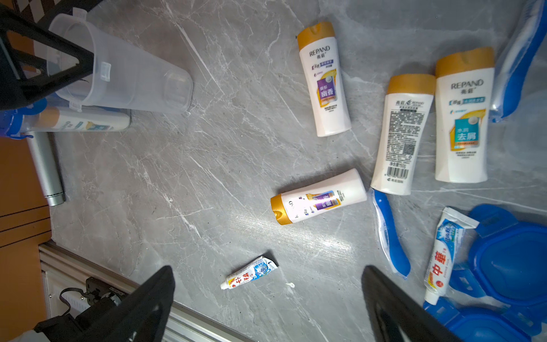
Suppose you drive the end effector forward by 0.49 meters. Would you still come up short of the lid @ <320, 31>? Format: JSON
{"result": false}
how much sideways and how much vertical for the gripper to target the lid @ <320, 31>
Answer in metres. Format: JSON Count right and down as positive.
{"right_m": 0.058, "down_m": -0.119}
